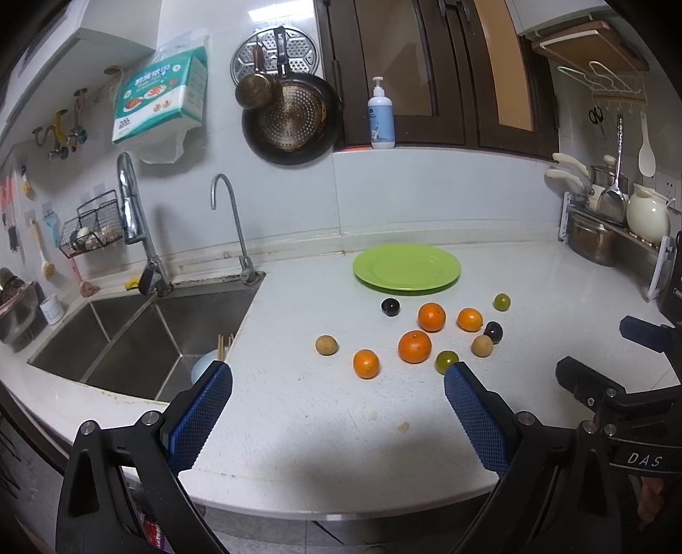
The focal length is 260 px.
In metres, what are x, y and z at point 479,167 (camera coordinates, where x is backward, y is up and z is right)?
(-0.550, 0.313, 0.362)

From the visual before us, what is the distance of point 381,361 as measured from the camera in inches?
12.35

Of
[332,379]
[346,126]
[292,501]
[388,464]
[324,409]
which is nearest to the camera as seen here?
[292,501]

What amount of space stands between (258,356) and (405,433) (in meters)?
0.219

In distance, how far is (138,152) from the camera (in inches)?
17.52

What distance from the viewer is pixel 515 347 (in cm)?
29.3

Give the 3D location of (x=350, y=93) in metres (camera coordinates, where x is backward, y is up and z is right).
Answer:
(-0.523, 0.489, 0.031)

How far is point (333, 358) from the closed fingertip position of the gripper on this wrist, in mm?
205

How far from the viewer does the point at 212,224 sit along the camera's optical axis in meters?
0.617

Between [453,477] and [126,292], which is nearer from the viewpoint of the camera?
[453,477]

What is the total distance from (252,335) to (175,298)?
340mm

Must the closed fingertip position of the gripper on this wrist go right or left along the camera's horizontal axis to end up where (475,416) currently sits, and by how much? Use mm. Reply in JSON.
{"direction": "right", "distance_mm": 50}

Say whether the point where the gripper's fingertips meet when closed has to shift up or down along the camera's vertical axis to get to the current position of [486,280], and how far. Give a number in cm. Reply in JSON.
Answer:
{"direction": "up", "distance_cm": 5.2}

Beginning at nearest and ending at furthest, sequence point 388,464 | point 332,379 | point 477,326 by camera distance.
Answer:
point 388,464 < point 332,379 < point 477,326

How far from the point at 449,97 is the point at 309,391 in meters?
0.749

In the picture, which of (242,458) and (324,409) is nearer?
(242,458)

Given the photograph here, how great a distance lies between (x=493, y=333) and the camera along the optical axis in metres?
0.299

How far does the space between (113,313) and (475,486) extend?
86.4 cm

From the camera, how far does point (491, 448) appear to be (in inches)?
2.48

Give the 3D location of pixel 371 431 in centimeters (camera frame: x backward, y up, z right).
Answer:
(-22.9, -13.9, 3.3)

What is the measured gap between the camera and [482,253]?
22.37 inches

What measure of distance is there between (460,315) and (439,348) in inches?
2.42

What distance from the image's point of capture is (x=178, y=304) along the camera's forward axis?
22.84 inches

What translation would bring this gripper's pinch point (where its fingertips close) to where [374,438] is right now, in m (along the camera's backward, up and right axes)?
(-0.091, -0.109, 0.035)

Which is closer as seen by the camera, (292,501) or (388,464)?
(292,501)

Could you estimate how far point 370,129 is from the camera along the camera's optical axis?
541mm

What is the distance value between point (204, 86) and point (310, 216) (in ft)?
1.448
